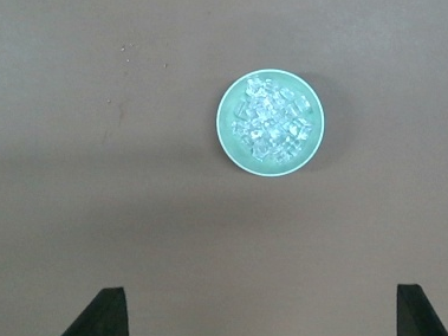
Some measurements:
how much left or right till im lined up with the bowl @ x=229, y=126
A. left 6.7 centimetres B. right 6.7 centimetres
A

Are you pointing at the ice closely enough that the miss is under 3 centimetres?
A. No B. Yes
B

What up/down adjustment of the end effector, in its own frame, centers it on the bowl?
Up 1.1 centimetres.

Would the ice remain out ahead of the end effector after it moves 61 centimetres forward?
A. Yes B. No
B

how far ahead along the gripper direction is the bowl
A. 12.7 centimetres B. 81.8 centimetres C. 23.7 centimetres D. 44.0 centimetres
D

